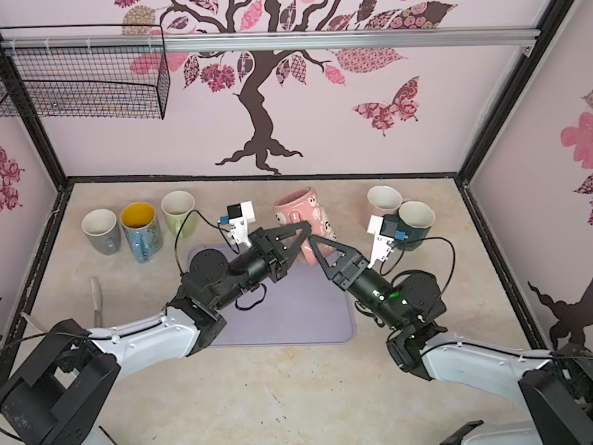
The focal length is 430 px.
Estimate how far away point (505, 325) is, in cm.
95.6
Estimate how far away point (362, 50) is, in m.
0.993
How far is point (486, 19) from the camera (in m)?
0.937
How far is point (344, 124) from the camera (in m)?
1.163
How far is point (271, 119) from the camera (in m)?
1.146
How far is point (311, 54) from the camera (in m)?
1.000
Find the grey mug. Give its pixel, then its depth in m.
(100, 225), 1.028 m
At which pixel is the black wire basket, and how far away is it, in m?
(86, 72), 0.969 m
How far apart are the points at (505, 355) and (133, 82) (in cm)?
74.4
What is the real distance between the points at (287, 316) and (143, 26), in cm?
72.3
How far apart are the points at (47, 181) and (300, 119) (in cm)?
73.9
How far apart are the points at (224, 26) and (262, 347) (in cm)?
70.6
